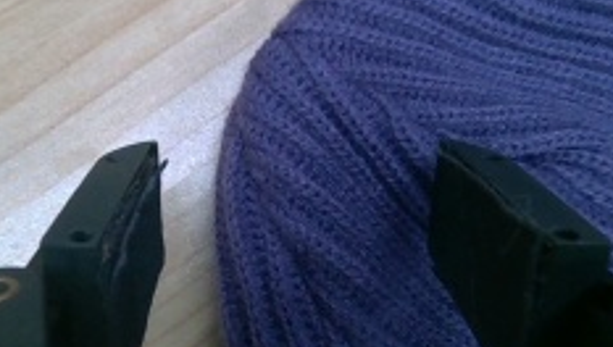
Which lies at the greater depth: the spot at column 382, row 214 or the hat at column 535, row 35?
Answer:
hat at column 535, row 35
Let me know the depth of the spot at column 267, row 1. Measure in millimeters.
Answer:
140
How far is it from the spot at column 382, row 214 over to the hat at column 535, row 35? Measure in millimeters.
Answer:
55
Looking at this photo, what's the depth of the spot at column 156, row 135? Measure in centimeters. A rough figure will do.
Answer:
13
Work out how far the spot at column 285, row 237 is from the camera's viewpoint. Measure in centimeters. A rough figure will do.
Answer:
10
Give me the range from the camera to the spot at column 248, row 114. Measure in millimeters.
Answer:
111
